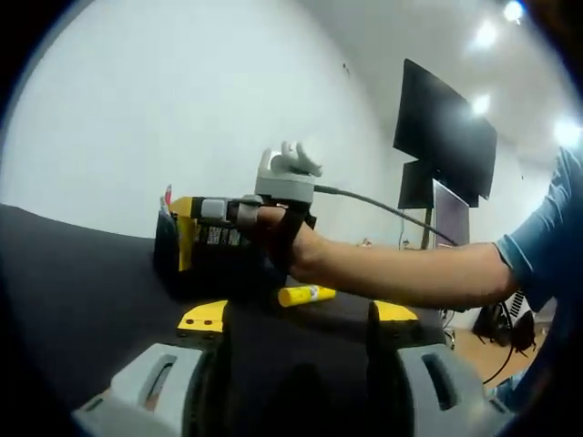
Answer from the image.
> I need to know which is nearer the camera, the surface at (291, 320) or the surface at (379, 230).
A. the surface at (291, 320)
B. the surface at (379, 230)
A
> The surface at (394, 192) or the surface at (298, 289): which one is farther away from the camera?
A. the surface at (394, 192)
B. the surface at (298, 289)
A
> What depth would a depth sensor at the camera report for the surface at (201, 135)?
A. 27.8 cm
B. 55.4 cm
C. 13.9 cm
B
> Measured from the camera, is the surface at (312, 333) farther than the surface at (367, 64)?
A. No
B. Yes
A
